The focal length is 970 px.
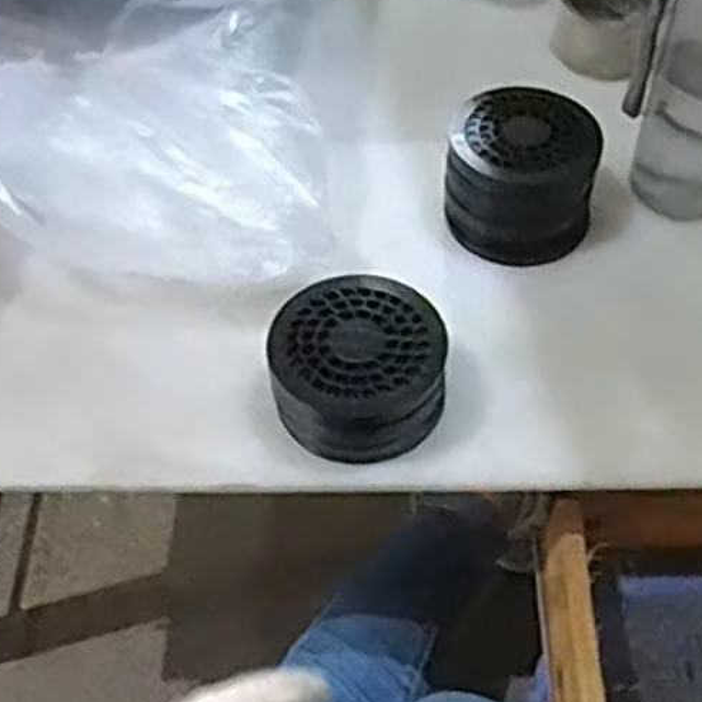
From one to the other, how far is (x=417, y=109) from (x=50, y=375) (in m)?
0.357

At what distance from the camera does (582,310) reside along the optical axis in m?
0.623

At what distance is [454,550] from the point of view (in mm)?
804

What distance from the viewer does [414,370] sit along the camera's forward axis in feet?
1.709

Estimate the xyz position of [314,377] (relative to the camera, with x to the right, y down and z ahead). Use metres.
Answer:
(-0.019, 0.014, 0.523)

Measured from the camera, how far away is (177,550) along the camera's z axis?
936mm

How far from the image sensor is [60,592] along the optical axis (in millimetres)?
920

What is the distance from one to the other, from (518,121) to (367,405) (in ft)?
0.756

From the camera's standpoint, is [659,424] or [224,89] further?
[224,89]

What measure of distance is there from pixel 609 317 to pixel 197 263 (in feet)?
0.863

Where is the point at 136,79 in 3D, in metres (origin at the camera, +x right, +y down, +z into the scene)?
(-0.150, -0.191, 0.703)

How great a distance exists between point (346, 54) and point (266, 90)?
135mm

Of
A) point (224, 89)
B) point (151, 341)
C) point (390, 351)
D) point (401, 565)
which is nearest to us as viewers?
point (390, 351)

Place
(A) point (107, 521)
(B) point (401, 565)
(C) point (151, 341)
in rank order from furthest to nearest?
(A) point (107, 521), (B) point (401, 565), (C) point (151, 341)

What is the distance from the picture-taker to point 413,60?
78.6cm

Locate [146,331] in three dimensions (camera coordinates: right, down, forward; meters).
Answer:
(-0.123, -0.011, 0.594)

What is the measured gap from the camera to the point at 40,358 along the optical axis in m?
0.583

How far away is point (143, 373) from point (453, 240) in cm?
22.1

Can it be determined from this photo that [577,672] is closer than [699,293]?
Yes

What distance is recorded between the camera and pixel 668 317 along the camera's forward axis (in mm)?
615

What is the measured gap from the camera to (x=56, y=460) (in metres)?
0.546

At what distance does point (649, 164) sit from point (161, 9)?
35.3 cm

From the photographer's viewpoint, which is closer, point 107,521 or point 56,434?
point 56,434
